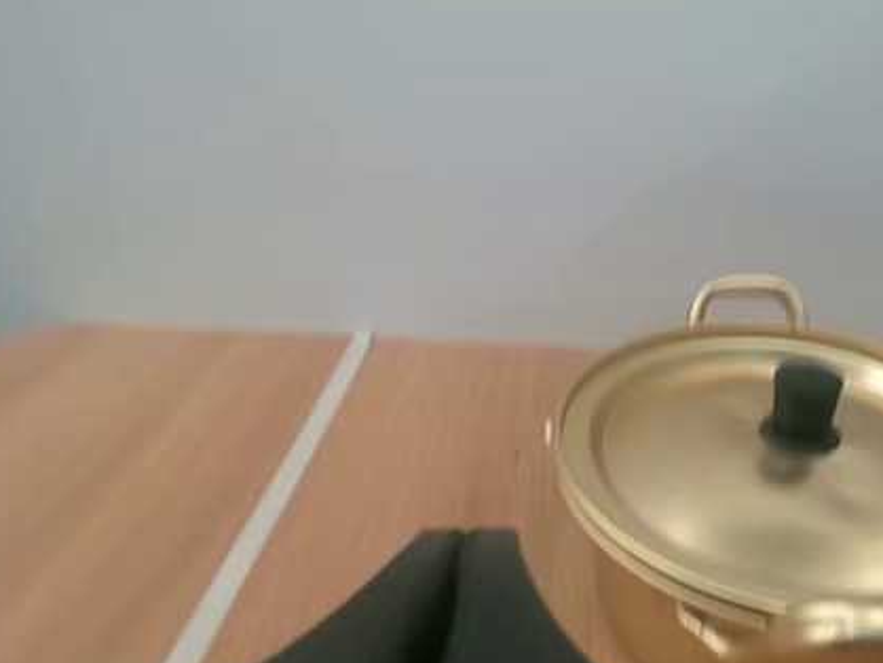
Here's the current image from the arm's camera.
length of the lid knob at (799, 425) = 3 cm
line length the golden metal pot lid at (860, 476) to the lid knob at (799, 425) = 3 cm
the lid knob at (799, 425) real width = 2 cm
